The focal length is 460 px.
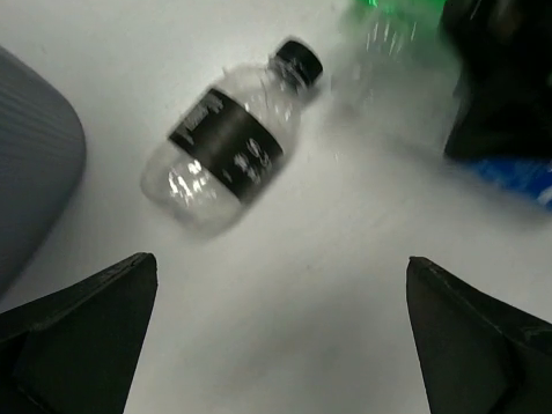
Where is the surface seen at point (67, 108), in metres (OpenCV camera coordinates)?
(-0.136, -0.064, 0.301)

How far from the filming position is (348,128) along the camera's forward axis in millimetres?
324

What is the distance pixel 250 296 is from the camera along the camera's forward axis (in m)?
0.32

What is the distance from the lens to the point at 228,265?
0.32 m

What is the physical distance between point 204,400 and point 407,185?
0.694 feet

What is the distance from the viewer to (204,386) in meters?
0.32

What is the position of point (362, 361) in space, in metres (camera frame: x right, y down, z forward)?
(0.063, 0.111, 0.323)

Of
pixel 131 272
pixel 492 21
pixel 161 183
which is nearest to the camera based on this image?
pixel 131 272

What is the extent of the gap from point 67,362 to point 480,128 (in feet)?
0.69

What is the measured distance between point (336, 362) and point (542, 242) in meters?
0.18

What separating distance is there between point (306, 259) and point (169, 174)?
0.376ft

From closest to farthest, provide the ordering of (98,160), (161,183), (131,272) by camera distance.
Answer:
(131,272)
(161,183)
(98,160)

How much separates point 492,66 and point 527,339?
0.14 m

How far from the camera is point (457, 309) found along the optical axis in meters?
0.10

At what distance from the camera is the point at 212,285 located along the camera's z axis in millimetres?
322

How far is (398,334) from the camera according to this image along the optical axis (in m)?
0.32

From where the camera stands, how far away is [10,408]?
0.08m

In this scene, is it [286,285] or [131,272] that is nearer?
[131,272]

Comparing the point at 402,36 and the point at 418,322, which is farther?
the point at 402,36

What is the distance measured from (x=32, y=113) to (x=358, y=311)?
237 millimetres

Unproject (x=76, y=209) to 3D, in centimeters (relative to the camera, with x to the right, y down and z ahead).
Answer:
(-13.8, 0.2, 32.1)

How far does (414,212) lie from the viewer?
0.32 meters
